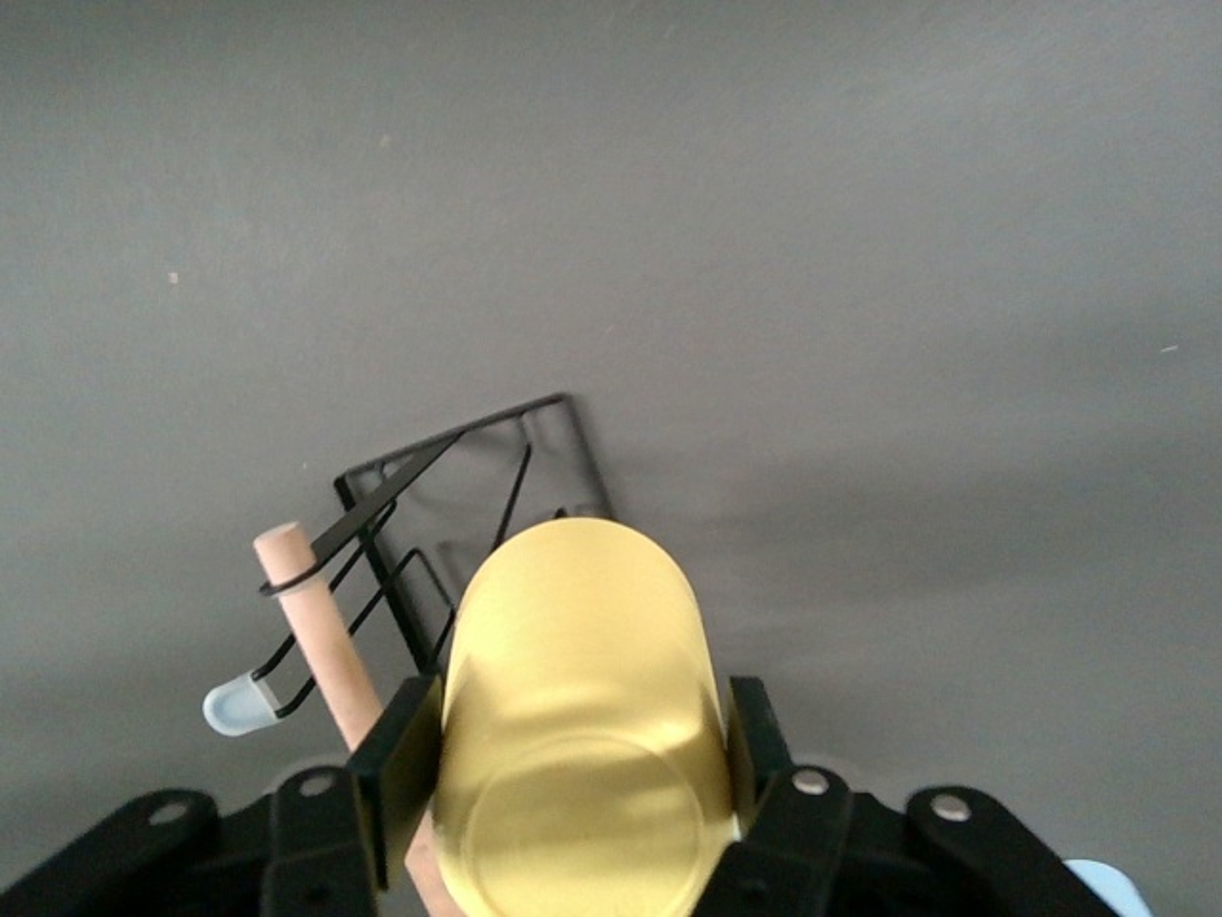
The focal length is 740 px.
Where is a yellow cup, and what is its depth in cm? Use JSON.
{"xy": [583, 788], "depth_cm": 13.2}
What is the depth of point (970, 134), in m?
0.335
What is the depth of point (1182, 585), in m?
0.385
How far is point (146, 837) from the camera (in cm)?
10.0
